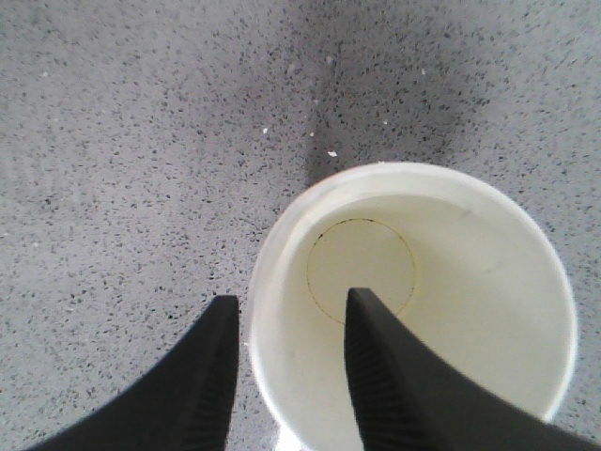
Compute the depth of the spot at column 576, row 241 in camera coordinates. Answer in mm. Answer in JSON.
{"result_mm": 251}
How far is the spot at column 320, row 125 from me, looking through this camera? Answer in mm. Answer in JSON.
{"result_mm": 262}
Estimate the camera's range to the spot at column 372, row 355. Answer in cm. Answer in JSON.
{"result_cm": 9.9}
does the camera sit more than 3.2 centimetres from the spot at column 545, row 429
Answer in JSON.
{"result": true}
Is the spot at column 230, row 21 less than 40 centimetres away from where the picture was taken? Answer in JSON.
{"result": true}
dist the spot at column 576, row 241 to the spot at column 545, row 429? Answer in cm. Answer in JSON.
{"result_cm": 22.1}
